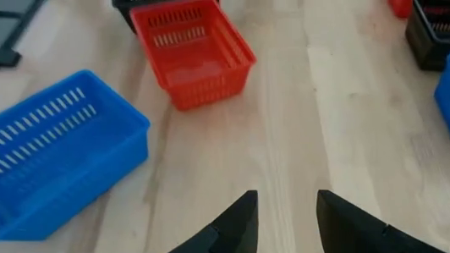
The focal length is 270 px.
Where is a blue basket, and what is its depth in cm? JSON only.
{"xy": [68, 138], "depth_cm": 30.4}
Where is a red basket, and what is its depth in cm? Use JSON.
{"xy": [202, 58], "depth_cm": 38.8}
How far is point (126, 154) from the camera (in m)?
0.255
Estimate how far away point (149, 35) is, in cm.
37.2
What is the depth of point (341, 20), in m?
0.462
